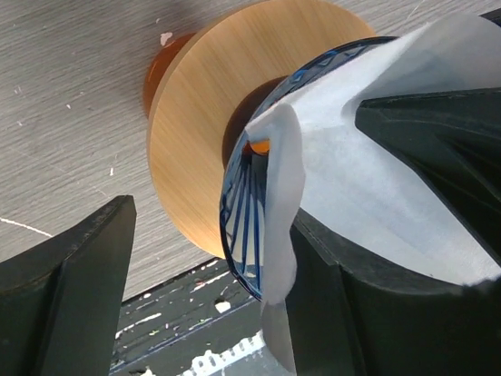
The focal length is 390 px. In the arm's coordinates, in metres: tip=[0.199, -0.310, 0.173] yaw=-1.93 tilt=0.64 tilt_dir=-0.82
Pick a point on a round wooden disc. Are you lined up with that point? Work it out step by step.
Round wooden disc: at (252, 48)
Where the gripper would land if it went straight down: (202, 207)
Gap right in the picture ≈ 0.024 m
Gap up in the picture ≈ 0.057 m
Picture right, in the arm's axes = (cos(yaw), sin(yaw)) = (cos(-1.93), sin(-1.93)) = (-0.352, -0.936)
Picture up, in the arm's axes = (-sin(yaw), cos(yaw)) = (0.936, -0.352)
Move = gap right × picture right + gap up × picture up = 0.024 × (-0.352, -0.936) + 0.057 × (0.936, -0.352) = (0.045, -0.043) m
Target = tip + move = (0.199, -0.310) + (0.045, -0.043) = (0.244, -0.353) m
Length of the move = √(0.045² + (-0.043)²) = 0.062 m
Lined up (within 0.02 m)? 0.062 ≥ 0.02, so no
